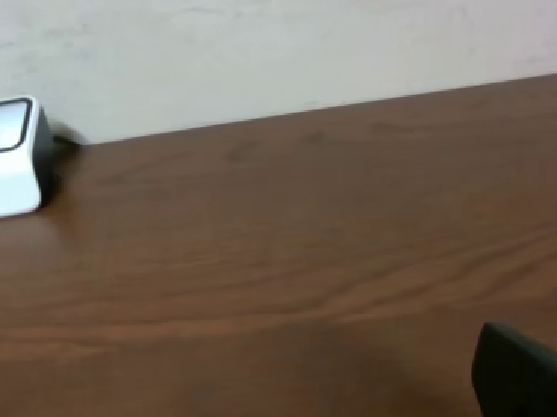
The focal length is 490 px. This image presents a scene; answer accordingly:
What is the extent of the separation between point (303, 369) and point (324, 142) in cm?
28.9

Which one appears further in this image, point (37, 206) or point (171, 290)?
point (37, 206)

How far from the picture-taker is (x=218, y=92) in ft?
1.882

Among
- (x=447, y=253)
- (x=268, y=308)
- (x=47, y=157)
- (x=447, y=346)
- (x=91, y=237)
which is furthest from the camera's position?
(x=47, y=157)

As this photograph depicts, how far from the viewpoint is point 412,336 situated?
308 mm

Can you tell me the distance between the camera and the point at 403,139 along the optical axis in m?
0.517

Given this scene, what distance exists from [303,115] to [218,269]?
27.9 cm

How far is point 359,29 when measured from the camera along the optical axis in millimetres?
554

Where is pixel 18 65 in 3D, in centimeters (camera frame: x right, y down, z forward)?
(-29.9, -16.5, 52.8)

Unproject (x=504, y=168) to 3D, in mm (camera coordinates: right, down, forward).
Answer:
(196, -36, 457)

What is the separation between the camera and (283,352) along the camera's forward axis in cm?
30.5

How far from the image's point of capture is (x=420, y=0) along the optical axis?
54.5 cm

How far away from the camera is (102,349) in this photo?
316 mm

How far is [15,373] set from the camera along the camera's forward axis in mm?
303

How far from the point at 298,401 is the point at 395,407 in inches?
1.99

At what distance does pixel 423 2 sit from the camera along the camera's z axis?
54.6 centimetres

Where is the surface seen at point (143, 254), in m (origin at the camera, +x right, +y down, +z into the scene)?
(-0.113, 0.038, 0.399)

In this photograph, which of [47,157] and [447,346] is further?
[47,157]

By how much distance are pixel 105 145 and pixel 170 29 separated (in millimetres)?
164

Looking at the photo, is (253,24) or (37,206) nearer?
(37,206)

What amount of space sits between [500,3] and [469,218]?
0.959ft

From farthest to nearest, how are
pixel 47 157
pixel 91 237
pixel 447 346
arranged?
pixel 47 157, pixel 91 237, pixel 447 346

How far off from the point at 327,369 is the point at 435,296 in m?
0.091
